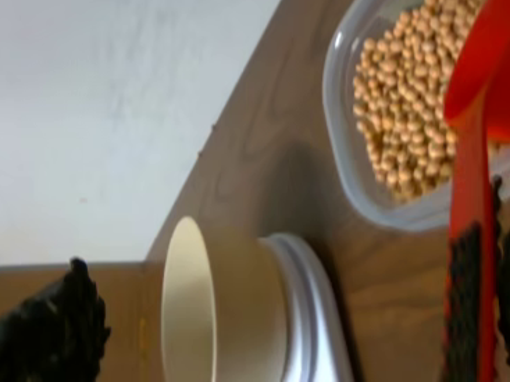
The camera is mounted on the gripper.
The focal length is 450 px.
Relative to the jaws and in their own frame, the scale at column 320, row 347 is 1 inch to the right, 8 inches down and 6 inches forward.
